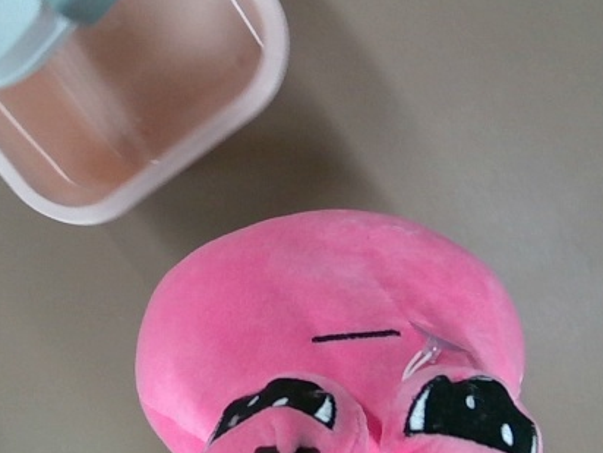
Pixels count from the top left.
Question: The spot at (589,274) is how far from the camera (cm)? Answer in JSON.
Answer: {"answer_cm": 52.2}

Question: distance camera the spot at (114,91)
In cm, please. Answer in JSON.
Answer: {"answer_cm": 54.0}

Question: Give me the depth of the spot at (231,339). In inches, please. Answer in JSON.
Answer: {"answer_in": 8.0}

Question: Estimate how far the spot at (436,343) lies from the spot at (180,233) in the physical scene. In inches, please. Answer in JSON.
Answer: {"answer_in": 16.2}

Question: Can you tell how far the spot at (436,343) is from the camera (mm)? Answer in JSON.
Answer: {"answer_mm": 188}

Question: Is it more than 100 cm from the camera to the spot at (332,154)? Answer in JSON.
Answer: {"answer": false}

